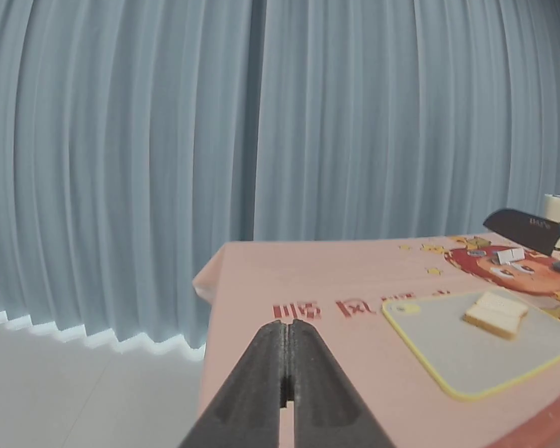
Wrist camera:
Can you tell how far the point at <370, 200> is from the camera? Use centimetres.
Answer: About 122.2 cm.
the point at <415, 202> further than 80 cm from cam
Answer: yes
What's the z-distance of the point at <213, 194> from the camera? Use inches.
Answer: 42.9 in.
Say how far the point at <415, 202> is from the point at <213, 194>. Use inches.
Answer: About 38.6 in, straight-line.
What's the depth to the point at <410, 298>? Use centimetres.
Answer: Around 38.5 cm.
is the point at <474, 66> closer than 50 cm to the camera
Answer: no
